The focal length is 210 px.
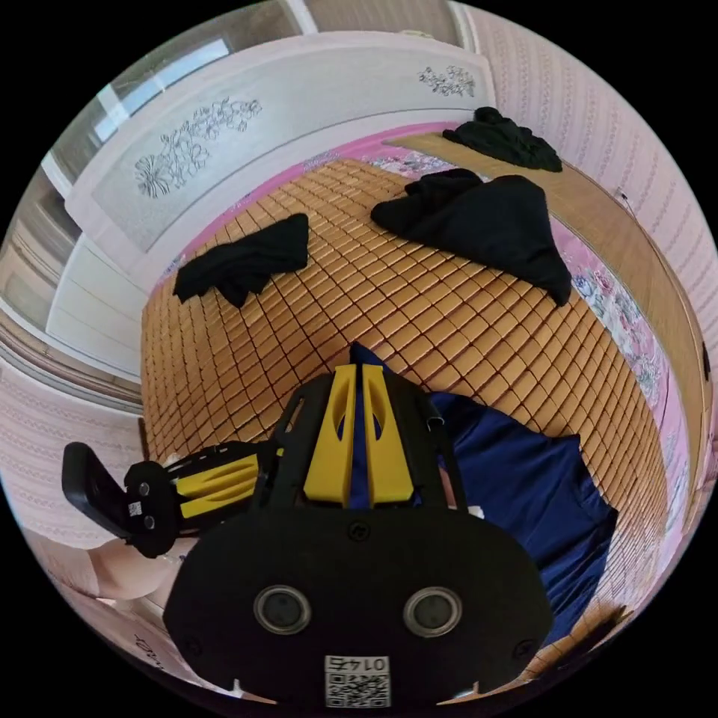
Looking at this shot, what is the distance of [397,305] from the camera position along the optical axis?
0.266 meters

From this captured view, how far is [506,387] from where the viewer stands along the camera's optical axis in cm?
20.6

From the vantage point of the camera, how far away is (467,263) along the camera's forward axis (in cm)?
26.8

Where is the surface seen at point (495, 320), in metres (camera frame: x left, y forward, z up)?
(-0.178, 0.232, 0.056)

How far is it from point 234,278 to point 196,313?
0.152 meters

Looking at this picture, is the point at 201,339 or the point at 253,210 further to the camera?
the point at 253,210

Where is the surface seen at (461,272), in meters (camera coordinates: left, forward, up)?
(-0.150, 0.264, 0.131)

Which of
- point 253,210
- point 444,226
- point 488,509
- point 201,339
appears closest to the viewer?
point 488,509

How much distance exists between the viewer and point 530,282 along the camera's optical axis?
231 mm

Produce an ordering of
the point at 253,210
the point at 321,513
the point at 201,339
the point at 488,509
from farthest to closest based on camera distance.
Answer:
the point at 253,210 → the point at 201,339 → the point at 488,509 → the point at 321,513

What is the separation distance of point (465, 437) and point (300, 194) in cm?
61.1

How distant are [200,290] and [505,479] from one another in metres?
0.523

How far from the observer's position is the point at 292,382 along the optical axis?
0.263 meters

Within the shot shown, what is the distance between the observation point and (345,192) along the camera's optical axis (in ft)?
1.244

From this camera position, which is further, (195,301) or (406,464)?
(195,301)

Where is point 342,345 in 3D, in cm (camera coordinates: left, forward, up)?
(1.8, 26.5, 2.3)

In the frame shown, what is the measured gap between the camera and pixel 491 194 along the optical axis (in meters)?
0.191

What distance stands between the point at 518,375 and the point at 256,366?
1.135 ft

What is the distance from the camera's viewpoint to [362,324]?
0.878 ft

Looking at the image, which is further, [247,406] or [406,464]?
[247,406]

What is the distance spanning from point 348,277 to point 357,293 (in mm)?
36

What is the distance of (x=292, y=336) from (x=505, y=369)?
0.922ft

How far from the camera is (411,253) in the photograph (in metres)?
0.291
